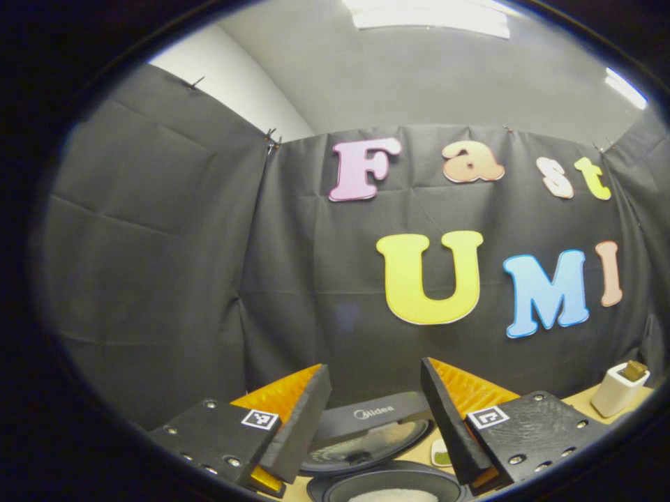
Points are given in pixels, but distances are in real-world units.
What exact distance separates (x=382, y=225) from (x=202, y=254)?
2.259ft

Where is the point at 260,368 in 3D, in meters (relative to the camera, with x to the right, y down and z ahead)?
(-0.331, 0.542, 0.774)

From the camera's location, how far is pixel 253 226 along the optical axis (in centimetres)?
97.3

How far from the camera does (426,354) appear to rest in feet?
1.99

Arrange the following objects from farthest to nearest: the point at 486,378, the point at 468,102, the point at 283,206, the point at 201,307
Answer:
1. the point at 468,102
2. the point at 283,206
3. the point at 201,307
4. the point at 486,378

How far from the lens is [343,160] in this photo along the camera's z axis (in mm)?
954

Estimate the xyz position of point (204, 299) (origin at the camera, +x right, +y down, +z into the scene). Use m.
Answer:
(-0.489, 0.195, 0.709)

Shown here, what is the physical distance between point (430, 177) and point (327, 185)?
1.430 ft

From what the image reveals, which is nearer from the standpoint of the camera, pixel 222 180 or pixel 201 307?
pixel 201 307

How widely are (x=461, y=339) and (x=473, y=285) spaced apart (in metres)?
0.21

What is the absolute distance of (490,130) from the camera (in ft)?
2.52

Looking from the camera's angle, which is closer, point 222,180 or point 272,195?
point 222,180

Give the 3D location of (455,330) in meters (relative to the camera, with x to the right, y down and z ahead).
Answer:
(0.377, 0.293, 0.599)

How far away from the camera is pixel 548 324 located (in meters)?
0.46

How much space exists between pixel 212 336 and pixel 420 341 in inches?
29.13

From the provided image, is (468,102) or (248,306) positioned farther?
(468,102)

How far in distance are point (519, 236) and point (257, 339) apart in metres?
1.10

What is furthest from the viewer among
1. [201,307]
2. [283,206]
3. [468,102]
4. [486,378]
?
[468,102]

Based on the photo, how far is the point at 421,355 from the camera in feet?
2.00

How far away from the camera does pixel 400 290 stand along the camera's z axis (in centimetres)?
69.0

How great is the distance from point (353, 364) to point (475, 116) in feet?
10.27

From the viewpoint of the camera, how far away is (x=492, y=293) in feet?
1.92

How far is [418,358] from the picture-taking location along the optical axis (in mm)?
611
